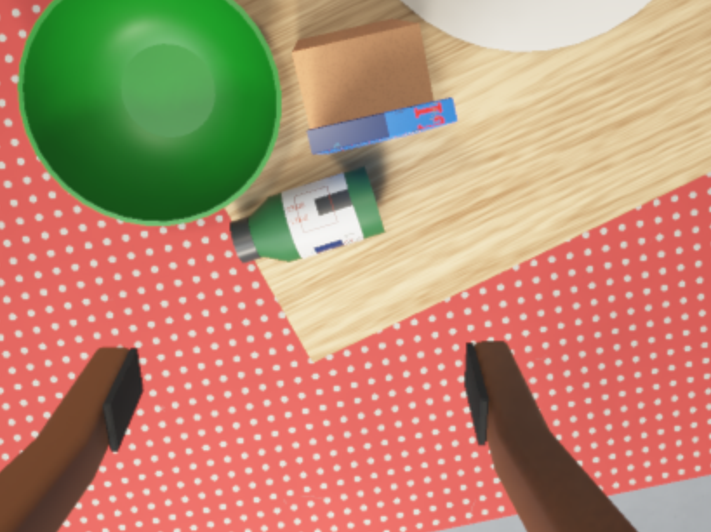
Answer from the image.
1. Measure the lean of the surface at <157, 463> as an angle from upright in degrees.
90
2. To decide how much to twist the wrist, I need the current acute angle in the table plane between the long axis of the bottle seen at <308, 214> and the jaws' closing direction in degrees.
16
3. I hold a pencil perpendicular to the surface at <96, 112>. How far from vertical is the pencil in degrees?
39
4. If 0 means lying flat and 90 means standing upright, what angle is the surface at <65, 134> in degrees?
61
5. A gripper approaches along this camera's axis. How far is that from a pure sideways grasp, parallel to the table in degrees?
71
